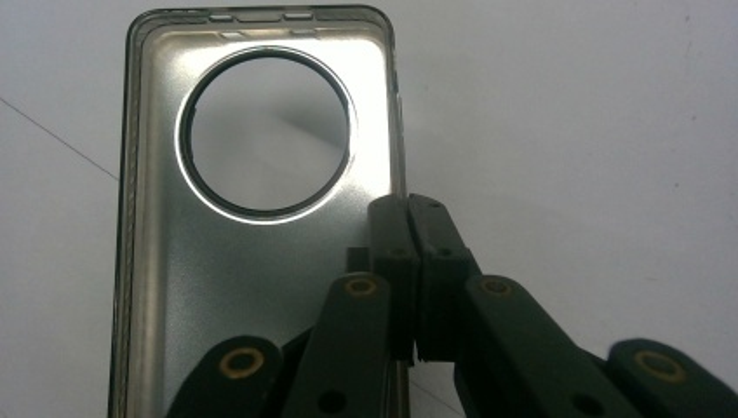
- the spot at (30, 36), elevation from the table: 0.000 m
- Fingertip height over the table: 0.031 m
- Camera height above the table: 0.142 m
